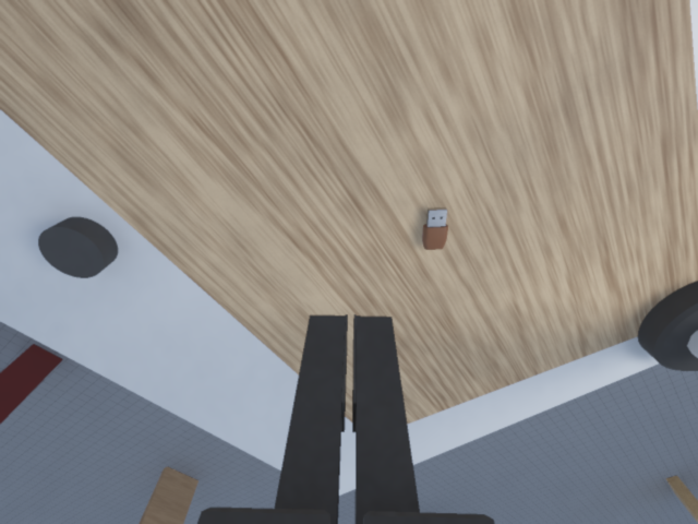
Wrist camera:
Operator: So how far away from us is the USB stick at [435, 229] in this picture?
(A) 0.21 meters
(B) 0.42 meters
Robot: (A)
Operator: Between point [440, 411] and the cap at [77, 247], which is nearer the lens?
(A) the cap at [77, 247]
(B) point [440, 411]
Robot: (A)
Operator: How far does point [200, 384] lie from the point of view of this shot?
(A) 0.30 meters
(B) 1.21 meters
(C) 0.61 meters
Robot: (A)
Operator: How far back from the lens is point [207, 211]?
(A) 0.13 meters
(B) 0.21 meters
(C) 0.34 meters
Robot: (B)
